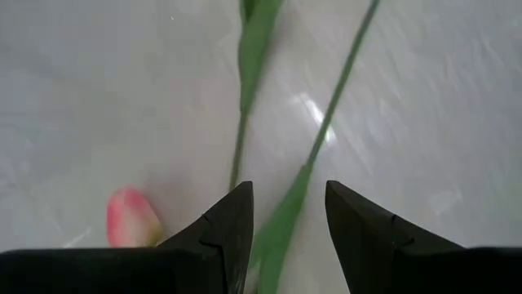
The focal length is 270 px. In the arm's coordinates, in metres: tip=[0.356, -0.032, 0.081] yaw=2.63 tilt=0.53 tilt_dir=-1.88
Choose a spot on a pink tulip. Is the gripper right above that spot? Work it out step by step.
Pink tulip: pixel (134, 229)
Where the gripper would land: (291, 192)
Error right in the image ≈ -0.099 m
Error up in the image ≈ -0.024 m
Image right, in the arm's axes = (cos(yaw), sin(yaw)) = (cos(2.63), sin(2.63)) = (-0.872, 0.490)
Image up, in the arm's axes = (-sin(yaw), cos(yaw)) = (-0.490, -0.872)
Move = error right × image right + error up × image up = -0.099 × (-0.872, 0.490) + (-0.024) × (-0.490, -0.872) = (0.098, -0.028) m
New position = tip + move = (0.356, -0.032) + (0.098, -0.028) = (0.454, -0.060) m
Length of the move = √(0.098² + (-0.028)²) = 0.102 m
Lined up (within 0.02 m)? 0.102 ≥ 0.02, so no
